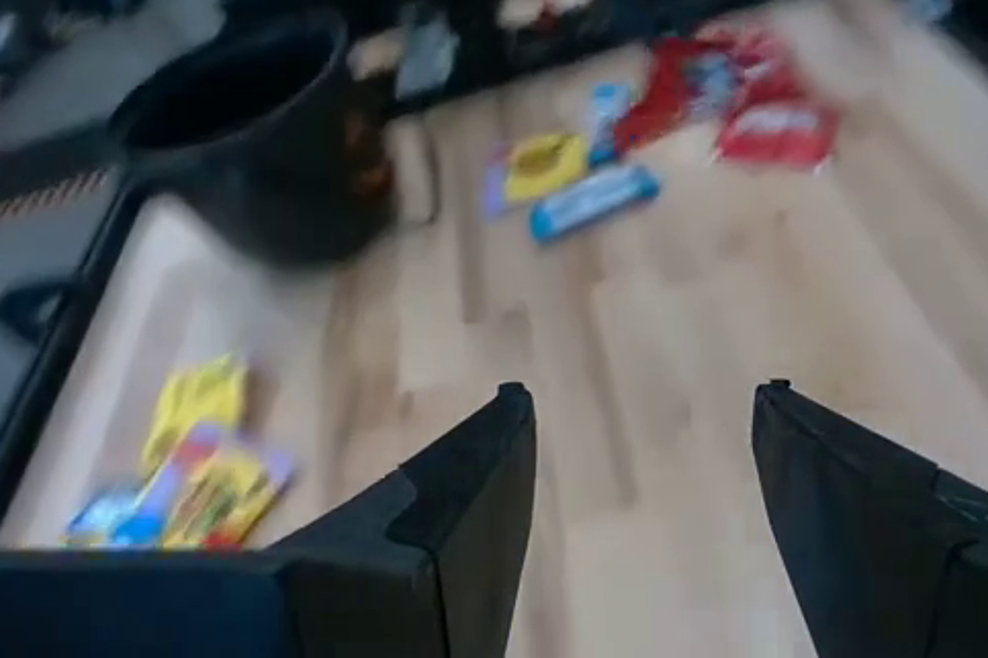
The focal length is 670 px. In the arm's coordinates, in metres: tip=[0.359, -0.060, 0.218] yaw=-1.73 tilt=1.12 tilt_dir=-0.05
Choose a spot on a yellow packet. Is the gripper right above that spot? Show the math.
Yellow packet: at (205, 391)
Where the gripper would land: below the picture
Error right in the picture ≈ -0.319 m
Error up in the picture ≈ 0.194 m
Picture right, in the arm's axes = (cos(yaw), sin(yaw)) = (cos(-1.73), sin(-1.73)) = (-0.159, -0.987)
Picture up, in the arm's axes = (-sin(yaw), cos(yaw)) = (0.987, -0.159)
Move = error right · picture right + error up · picture up = -0.319 · (-0.159, -0.987) + 0.194 · (0.987, -0.159) = (0.242, 0.284) m
New position = tip + move = (0.359, -0.060) + (0.242, 0.284) = (0.601, 0.224) m
Distance to move = √(0.242² + 0.284²) = 0.373 m
Lined up (within 0.02 m)? 0.373 ≥ 0.02, so no
